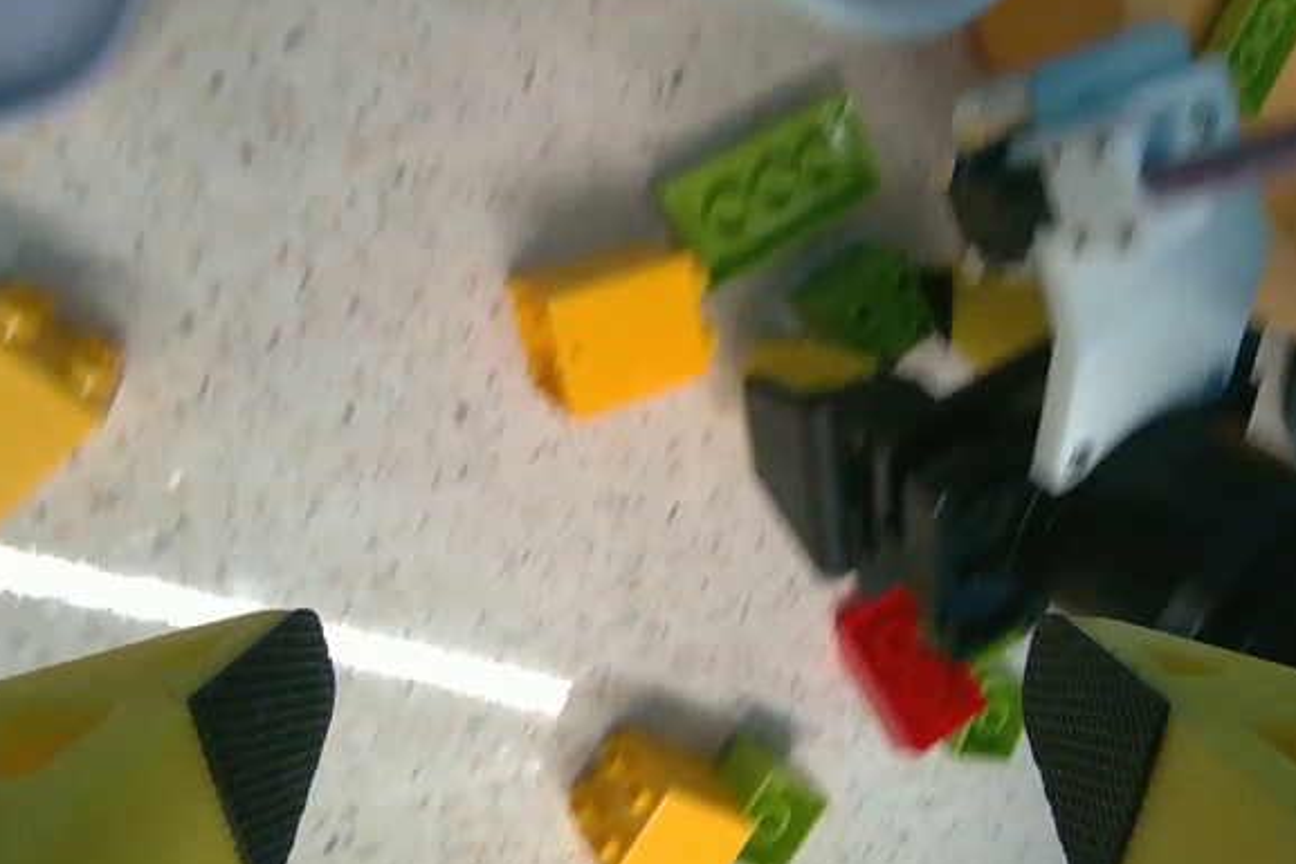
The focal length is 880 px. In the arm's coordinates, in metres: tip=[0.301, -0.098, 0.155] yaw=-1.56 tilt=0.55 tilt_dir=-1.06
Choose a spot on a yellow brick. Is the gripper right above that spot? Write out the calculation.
Yellow brick: at (616, 333)
Where the gripper would land: (404, 366)
Gap right in the picture ≈ 0.043 m
Gap up in the picture ≈ 0.011 m
Picture right, in the arm's axes = (cos(yaw), sin(yaw)) = (cos(-1.56), sin(-1.56)) = (0.011, -1.000)
Picture up, in the arm's axes = (-sin(yaw), cos(yaw)) = (1.000, 0.011)
Move = gap right · picture right + gap up · picture up = 0.043 · (0.011, -1.000) + 0.011 · (1.000, 0.011) = (0.011, -0.043) m
Goal = tip + move = (0.301, -0.098) + (0.011, -0.043) = (0.312, -0.141) m
Length of the move = √(0.011² + (-0.043)²) = 0.044 m
Lined up (within 0.02 m)? 0.044 ≥ 0.02, so no
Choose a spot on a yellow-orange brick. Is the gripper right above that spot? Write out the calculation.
Yellow-orange brick: at (656, 815)
Where the gripper would land: (404, 366)
Gap right in the picture ≈ 0.055 m
Gap up in the picture ≈ -0.129 m
Picture right, in the arm's axes = (cos(yaw), sin(yaw)) = (cos(-1.56), sin(-1.56)) = (0.011, -1.000)
Picture up, in the arm's axes = (-sin(yaw), cos(yaw)) = (1.000, 0.011)
Move = gap right · picture right + gap up · picture up = 0.055 · (0.011, -1.000) + (-0.129) · (1.000, 0.011) = (-0.128, -0.056) m
Goal = tip + move = (0.301, -0.098) + (-0.128, -0.056) = (0.173, -0.154) m
Length of the move = √((-0.128)² + (-0.056)²) = 0.140 m
Lined up (within 0.02 m)? 0.140 ≥ 0.02, so no
